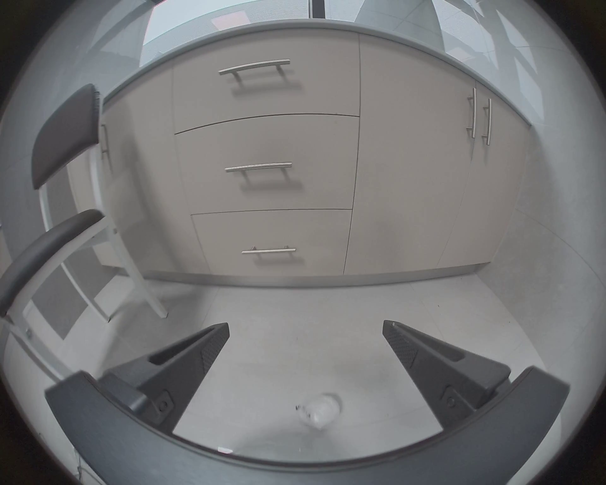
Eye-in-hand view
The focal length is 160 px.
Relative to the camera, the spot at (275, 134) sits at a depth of 0.318 meters.
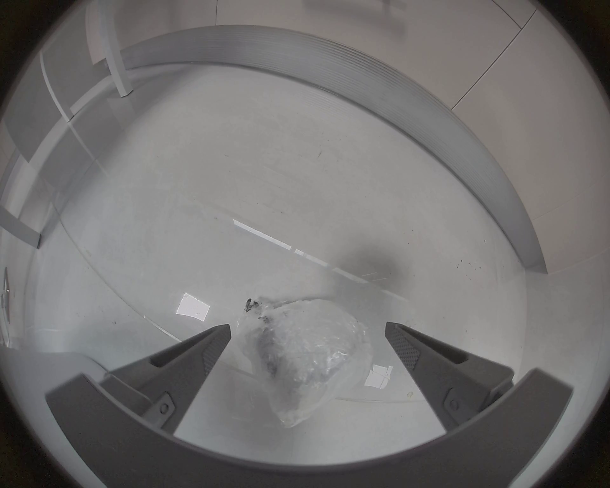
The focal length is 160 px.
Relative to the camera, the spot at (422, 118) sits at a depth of 0.235 meters.
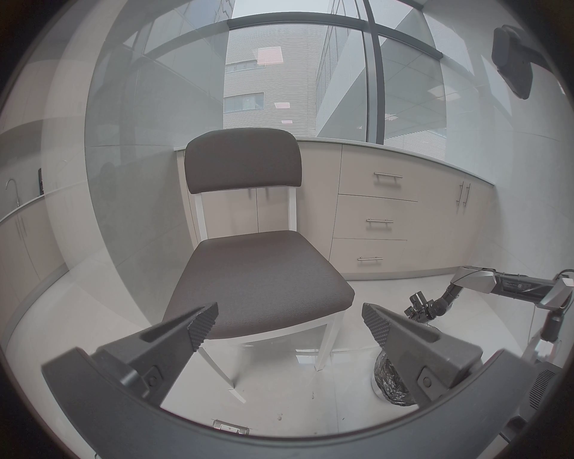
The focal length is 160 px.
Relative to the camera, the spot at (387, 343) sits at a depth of 0.061 meters.
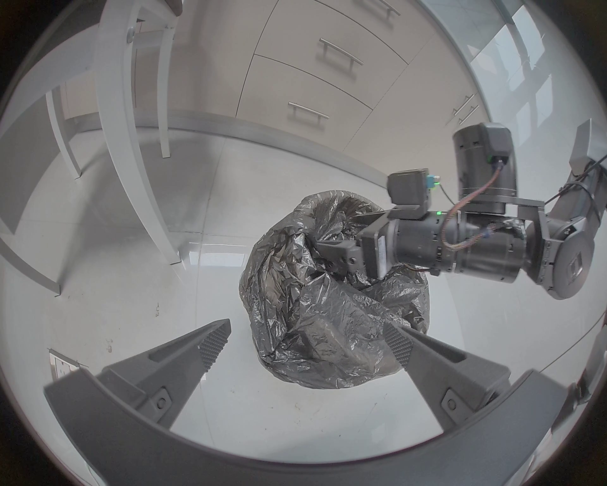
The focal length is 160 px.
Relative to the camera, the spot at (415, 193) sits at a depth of 0.122 meters.
